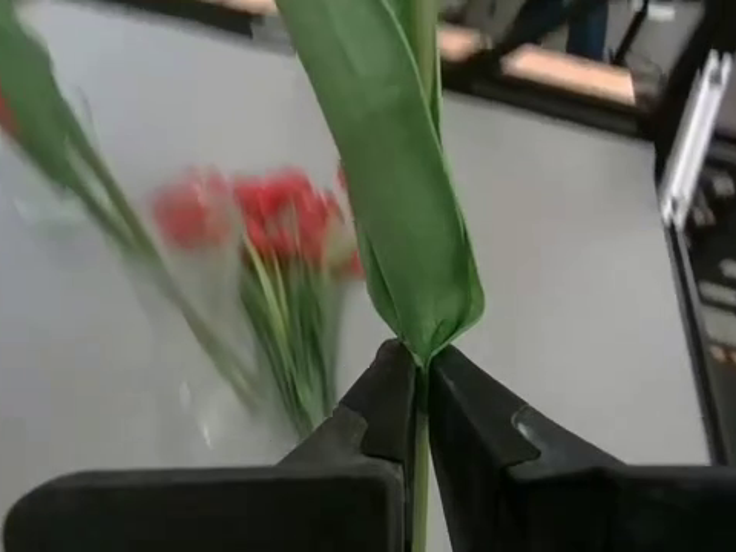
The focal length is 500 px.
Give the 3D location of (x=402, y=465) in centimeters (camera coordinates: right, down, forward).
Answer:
(0.4, 2.2, 5.8)

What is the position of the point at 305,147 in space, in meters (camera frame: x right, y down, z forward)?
(-0.055, -0.114, 0.445)

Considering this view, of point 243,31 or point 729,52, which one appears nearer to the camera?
point 729,52

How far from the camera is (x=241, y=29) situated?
567 mm

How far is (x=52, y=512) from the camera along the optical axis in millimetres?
36

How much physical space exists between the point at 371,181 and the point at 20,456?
25.9 centimetres

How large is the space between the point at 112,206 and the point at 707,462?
44.1 centimetres

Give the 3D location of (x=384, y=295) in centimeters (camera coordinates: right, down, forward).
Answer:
(0.4, 0.4, 10.9)

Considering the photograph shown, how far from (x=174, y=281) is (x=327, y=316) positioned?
0.108 meters

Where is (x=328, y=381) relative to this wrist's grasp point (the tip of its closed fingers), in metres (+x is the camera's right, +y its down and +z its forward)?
(-0.035, 0.044, 0.193)

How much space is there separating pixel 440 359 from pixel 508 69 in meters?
0.538

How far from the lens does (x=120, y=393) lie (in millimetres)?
282

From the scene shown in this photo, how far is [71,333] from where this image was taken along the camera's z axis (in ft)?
0.996

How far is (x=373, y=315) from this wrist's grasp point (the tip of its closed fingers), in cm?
23.0

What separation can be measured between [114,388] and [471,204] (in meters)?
0.300

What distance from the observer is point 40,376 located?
0.283 m

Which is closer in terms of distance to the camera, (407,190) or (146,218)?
(407,190)

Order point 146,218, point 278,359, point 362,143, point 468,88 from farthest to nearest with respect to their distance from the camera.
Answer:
point 468,88 → point 146,218 → point 278,359 → point 362,143

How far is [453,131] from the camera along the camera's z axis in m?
0.490

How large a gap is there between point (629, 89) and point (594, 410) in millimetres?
433

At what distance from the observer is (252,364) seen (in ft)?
0.998

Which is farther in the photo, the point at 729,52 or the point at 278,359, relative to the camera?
the point at 729,52

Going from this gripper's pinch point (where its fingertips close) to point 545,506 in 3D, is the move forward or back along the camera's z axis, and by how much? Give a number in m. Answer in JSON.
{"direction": "back", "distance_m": 0.063}

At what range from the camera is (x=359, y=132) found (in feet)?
0.329

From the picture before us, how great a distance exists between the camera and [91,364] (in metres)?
0.292

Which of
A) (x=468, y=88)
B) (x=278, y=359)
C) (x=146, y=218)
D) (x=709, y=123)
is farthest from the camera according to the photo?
(x=468, y=88)

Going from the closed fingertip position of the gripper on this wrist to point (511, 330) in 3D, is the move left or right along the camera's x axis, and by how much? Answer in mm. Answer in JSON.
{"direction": "right", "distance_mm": 89}
